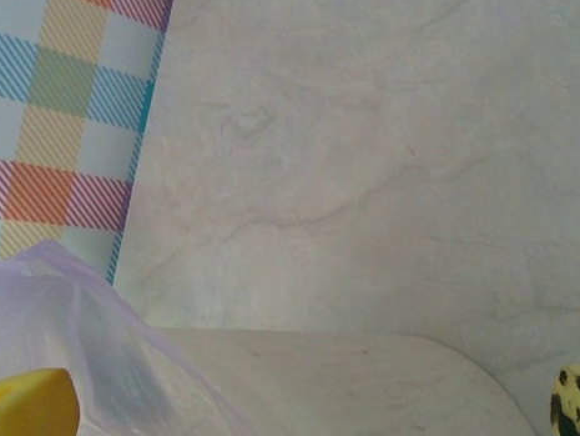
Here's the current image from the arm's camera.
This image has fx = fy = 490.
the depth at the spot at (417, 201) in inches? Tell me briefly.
About 15 inches.

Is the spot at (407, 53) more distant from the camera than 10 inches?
yes

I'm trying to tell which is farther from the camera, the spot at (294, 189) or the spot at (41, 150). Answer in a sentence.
The spot at (41, 150) is the farther one.

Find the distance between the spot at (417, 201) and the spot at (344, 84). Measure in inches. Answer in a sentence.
It's about 6 inches.

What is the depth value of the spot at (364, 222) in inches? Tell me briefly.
Roughly 17 inches.

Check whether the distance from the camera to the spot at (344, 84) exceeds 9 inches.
yes

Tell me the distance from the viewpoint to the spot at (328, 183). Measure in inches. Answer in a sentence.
It's roughly 18 inches from the lens.

